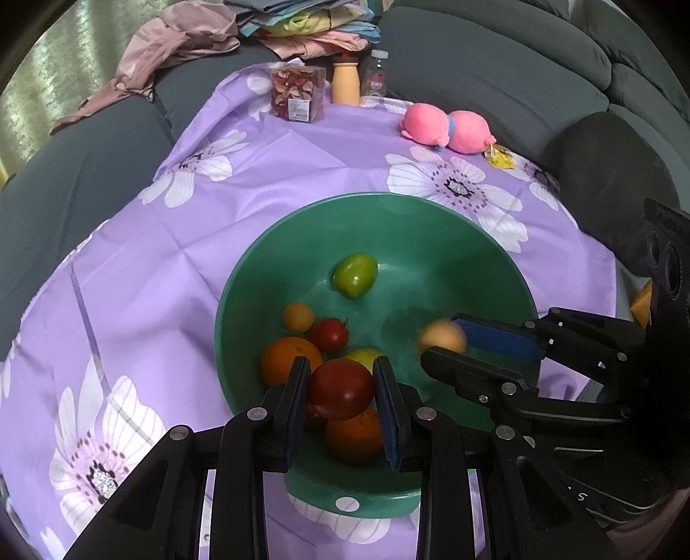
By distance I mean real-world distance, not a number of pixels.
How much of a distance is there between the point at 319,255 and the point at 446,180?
26.1 centimetres

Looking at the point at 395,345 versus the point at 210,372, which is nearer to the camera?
the point at 210,372

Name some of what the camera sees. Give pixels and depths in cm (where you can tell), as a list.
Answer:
- pink plush toy (446, 129): 37.9 cm
- green fruit (356, 275): 21.7 cm
- yellow-green fruit (367, 357)
- dark red fruit (340, 392): 10.0 cm
- small orange ball (297, 316): 20.7 cm
- green bowl (431, 224): 19.9 cm

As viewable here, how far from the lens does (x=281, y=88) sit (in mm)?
383

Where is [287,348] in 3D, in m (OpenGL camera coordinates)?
(-0.038, -0.035, -0.173)

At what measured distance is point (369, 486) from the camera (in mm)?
105

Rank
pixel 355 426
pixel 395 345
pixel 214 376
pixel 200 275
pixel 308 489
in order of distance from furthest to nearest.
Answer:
pixel 200 275, pixel 395 345, pixel 214 376, pixel 355 426, pixel 308 489

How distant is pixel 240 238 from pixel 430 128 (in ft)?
1.195

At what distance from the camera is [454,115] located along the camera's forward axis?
377 mm

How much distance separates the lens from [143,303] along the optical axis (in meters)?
0.223

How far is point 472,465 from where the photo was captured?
0.062 meters

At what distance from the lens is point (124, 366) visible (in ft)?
0.554

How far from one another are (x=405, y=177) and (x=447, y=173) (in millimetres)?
96

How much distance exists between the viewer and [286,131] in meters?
0.351

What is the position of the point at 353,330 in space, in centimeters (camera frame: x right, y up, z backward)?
(0.8, -2.8, -21.8)

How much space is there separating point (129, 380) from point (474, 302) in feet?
0.983

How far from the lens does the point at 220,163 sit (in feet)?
1.087

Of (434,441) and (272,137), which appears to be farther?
(272,137)
